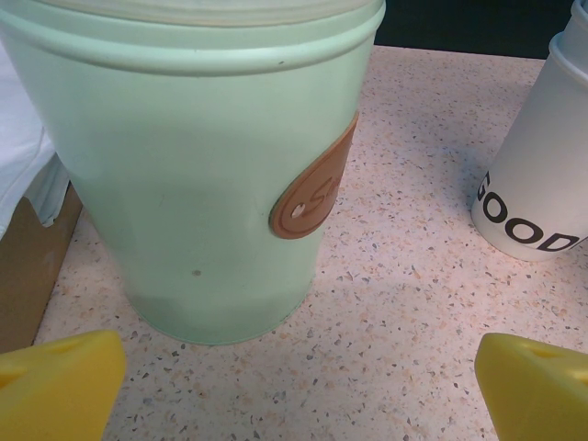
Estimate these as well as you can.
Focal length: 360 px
How far ahead, along the approach direction, is the mint-green cup seen at <184, 184> from the gripper fingers, in centimetres?
1.8
For the gripper to line up with the mint-green cup seen at <184, 184>, what vertical move in the gripper's own frame is needed, in centimetres?
up 3.9
From the jaws, how far left or right is the mint-green cup seen at <184, 184>, in centimetres?
left 3.0
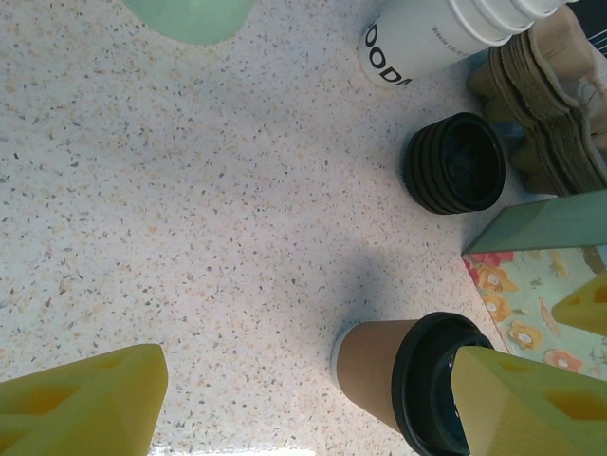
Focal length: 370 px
How far ahead, along the approach direction, is the cup seen at <383, 366> from the gripper fingers, in centimetres?
10.1
For the gripper to line up with the cup seen at <383, 366>, what vertical move in the gripper's own frame is needed, in centimetres?
down 11.1
From the jaws, how far left or right is the cup seen at <383, 366>, in centimetres?
right 4.7
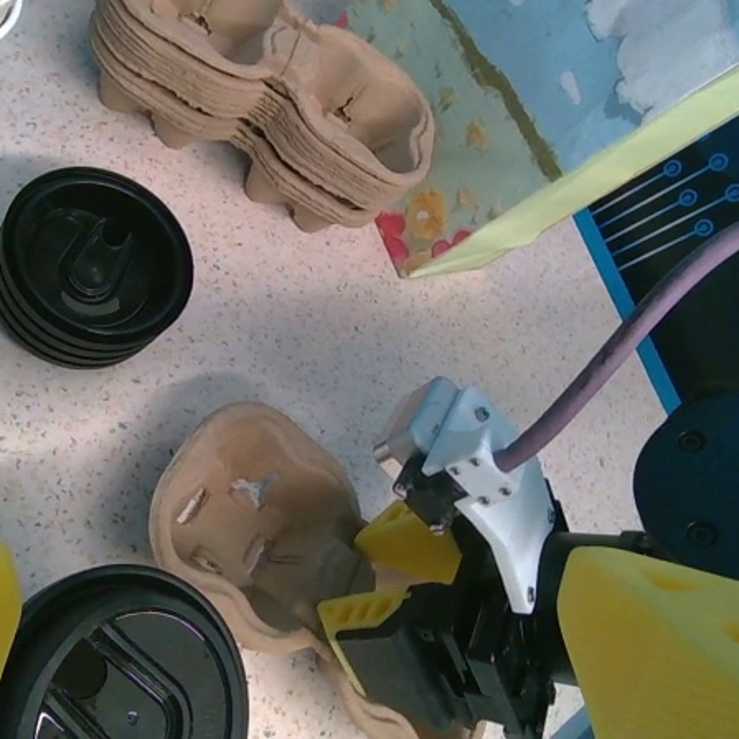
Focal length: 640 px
How far ahead, along the approach direction, is the carrier seen at <236, 517> from the gripper fingers, in centimetres?
19.6
From the jaws, how far left or right is the carrier seen at <236, 517>, in centimetres?
left 2.7
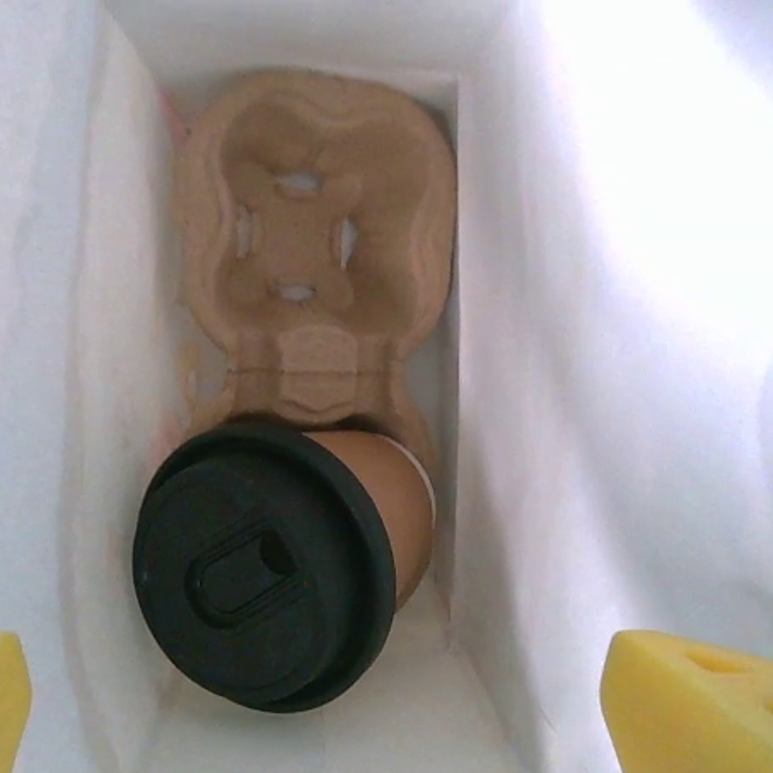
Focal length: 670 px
How far ahead, along the approach direction, is the takeout coffee seen at <267, 570> from the gripper fingers, in centimetres?
8.1
From the jaws, how far left or right is the takeout coffee seen at <267, 570>, in centimetres?
left 1.2
